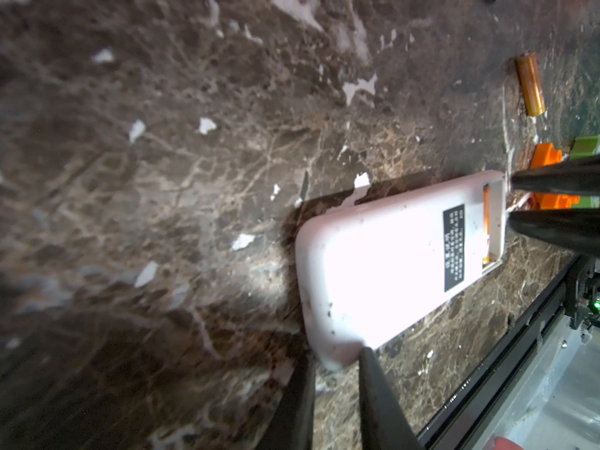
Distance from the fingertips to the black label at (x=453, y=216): 0.078 m.
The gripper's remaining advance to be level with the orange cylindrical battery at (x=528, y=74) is 0.135 m.
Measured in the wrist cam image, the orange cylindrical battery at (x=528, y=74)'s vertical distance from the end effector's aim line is 0.092 m up.
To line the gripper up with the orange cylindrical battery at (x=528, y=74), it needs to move 0.138 m right.
